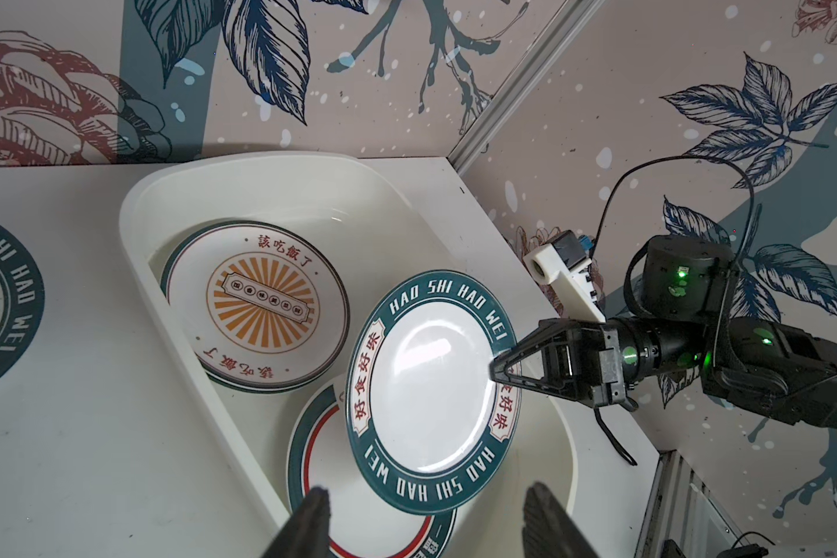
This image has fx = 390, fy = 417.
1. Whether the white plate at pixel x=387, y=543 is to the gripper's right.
No.
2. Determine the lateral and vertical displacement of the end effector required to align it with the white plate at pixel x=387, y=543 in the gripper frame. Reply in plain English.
To center the white plate at pixel x=387, y=543 on the tool axis, the gripper moves 1.4 in left and 10.9 in down.
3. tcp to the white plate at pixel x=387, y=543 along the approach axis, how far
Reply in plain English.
To be level with the white plate at pixel x=387, y=543, the gripper must still advance 6.1 in.
